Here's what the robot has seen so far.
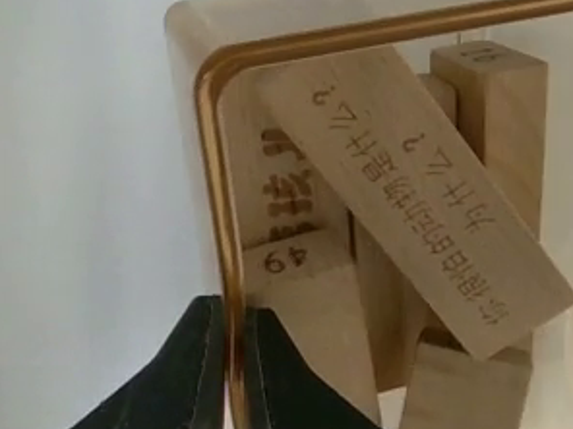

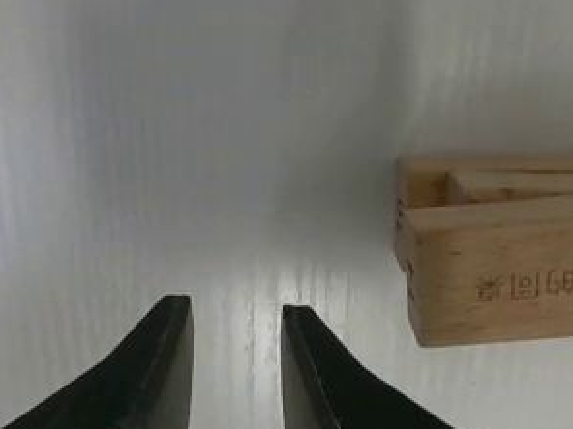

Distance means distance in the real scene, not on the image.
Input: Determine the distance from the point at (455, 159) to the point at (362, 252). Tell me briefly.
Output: Straight line: 3.2 centimeters.
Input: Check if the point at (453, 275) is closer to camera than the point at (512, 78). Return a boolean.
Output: true
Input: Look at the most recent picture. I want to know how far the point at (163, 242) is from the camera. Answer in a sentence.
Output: It's 18.8 centimeters away.
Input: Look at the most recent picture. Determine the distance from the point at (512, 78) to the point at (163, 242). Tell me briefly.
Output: ~9.1 centimeters
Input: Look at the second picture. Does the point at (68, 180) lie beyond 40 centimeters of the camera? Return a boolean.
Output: false
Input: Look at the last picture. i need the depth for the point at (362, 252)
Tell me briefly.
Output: Somewhere near 18.9 centimeters.
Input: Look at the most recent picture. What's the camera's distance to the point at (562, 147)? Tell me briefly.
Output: Close to 18.2 centimeters.
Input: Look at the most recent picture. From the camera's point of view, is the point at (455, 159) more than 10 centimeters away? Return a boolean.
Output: true
